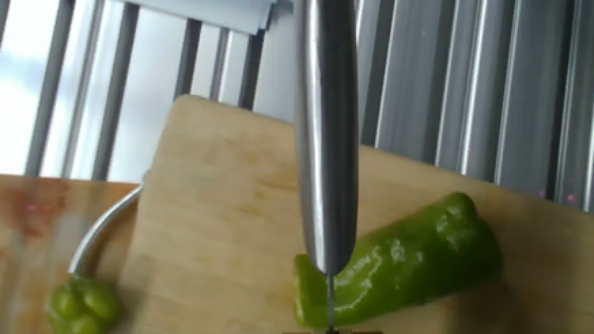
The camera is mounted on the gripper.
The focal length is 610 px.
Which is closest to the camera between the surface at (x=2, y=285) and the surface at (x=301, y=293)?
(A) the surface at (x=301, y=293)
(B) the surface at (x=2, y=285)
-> A
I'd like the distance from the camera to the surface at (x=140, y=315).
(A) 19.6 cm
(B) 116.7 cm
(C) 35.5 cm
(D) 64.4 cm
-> C
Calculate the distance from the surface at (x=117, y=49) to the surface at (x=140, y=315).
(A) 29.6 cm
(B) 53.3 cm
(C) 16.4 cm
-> C
